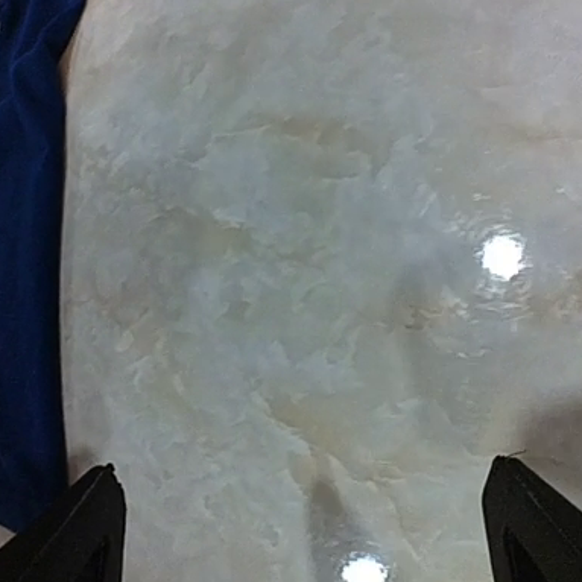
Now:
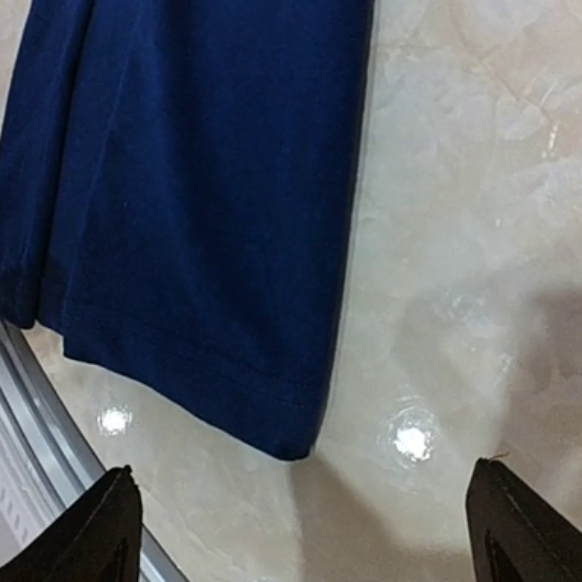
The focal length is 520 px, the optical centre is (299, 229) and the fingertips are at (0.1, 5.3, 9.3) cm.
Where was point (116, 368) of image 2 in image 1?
out of view
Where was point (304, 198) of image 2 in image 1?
[39, 397]
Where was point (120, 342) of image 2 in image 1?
out of view
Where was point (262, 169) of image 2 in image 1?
[20, 383]
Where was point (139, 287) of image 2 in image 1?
out of view
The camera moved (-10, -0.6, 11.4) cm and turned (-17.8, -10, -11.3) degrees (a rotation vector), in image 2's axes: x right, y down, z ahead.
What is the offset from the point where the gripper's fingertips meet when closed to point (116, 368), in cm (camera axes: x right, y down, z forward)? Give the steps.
In image 1: out of view, so can't triangulate
Depth ≈ 19.6 cm
Right of the camera ≈ -7.4 cm
Down from the camera ≈ 5.6 cm
From the fingertips = (right, down, depth) − fingertips = (-7.4, 5.6, 19.6) − (0.1, 5.3, 9.3) = (-7.5, 0.3, 10.3) cm
Between the fingers? no
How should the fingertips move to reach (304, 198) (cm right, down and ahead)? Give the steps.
In image 1: (39, 397)
Lens distortion: too large to triangulate
Depth ≈ 15.7 cm
Right of the camera = (x − centre x) × depth ÷ focal length = (304 − 299) × 15.7 ÷ 520 = 0.2 cm
Down from the camera = (y − centre y) × depth ÷ focal length = (198 − 229) × 15.7 ÷ 520 = -0.9 cm
From the fingertips = (right, down, depth) − fingertips = (0.2, -0.9, 15.7) − (0.1, 5.3, 9.3) = (0.1, -6.2, 6.4) cm
Between the fingers? no
